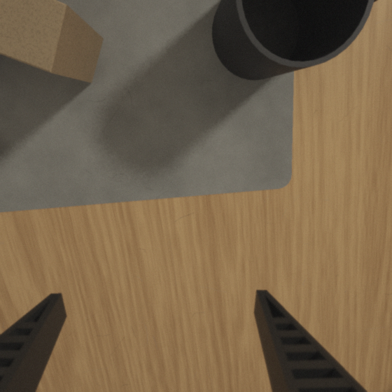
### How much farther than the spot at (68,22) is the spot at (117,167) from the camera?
4.3 inches.

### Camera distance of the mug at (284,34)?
10.2 inches.

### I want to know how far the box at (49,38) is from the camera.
6.6 inches.

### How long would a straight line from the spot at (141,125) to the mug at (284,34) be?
5.6 inches.

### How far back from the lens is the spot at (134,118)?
10.7 inches.

